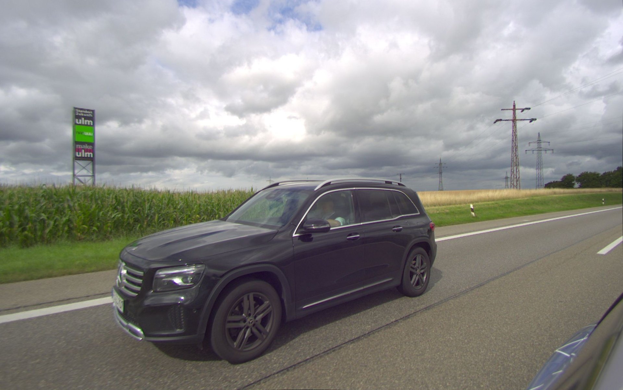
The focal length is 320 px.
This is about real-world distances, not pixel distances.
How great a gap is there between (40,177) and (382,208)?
37.8ft

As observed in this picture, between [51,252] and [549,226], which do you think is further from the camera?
[549,226]

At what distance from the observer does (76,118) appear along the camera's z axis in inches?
2854

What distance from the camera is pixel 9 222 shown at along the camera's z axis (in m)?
9.53

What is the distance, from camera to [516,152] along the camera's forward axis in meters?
52.1

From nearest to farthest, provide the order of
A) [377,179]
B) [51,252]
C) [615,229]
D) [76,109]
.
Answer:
1. [377,179]
2. [51,252]
3. [615,229]
4. [76,109]

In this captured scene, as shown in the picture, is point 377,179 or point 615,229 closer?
point 377,179

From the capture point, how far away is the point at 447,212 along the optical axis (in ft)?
72.9

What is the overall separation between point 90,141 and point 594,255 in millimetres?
88272

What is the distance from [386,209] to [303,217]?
1512 millimetres

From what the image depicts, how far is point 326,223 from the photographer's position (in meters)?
5.40

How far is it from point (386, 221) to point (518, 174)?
5914cm

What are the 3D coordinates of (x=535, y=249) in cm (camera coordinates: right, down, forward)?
(600, 147, 847)

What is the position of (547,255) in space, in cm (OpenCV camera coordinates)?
(578, 148, 775)

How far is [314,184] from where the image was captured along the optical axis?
5115 mm

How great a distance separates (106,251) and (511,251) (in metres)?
10.2

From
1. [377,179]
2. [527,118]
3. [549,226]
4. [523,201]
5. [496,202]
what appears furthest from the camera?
[527,118]

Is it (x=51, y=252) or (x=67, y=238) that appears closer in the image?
(x=51, y=252)

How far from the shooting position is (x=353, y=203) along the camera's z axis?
15.0 ft

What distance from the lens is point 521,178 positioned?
5176 centimetres

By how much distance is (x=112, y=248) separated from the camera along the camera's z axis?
8513 millimetres

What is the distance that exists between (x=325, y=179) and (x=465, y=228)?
10622 millimetres

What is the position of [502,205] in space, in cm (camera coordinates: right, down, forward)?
(1741, 120, 2880)
